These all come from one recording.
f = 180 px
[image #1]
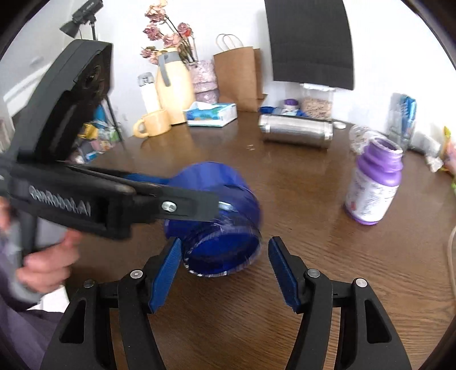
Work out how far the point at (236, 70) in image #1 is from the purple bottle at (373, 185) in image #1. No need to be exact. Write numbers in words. Twenty-four inches
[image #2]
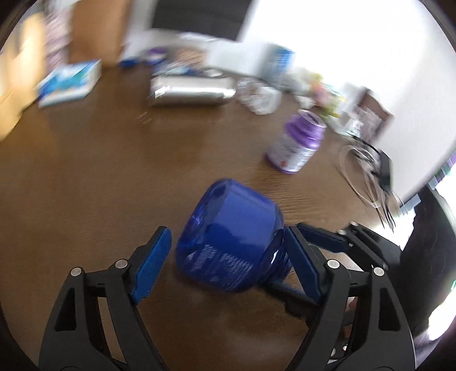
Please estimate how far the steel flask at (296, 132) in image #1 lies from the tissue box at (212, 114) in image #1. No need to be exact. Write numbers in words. Ten inches
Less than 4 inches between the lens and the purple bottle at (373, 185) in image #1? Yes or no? No
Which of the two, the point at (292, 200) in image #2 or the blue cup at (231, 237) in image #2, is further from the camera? The point at (292, 200) in image #2
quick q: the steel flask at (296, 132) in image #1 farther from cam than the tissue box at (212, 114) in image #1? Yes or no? No
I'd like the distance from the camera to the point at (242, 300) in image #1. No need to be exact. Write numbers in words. Five inches
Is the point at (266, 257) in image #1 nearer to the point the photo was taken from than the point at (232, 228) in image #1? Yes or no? No
